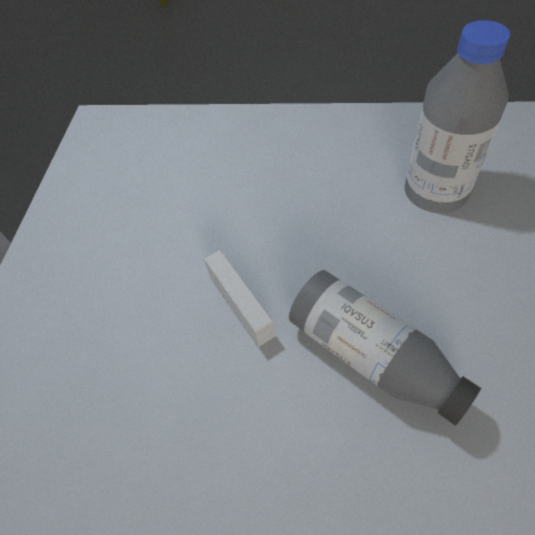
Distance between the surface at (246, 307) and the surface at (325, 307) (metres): 0.062
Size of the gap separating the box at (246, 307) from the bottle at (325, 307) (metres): 0.012
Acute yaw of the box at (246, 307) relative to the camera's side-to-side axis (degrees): 57
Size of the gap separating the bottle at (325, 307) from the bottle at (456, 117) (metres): 0.122
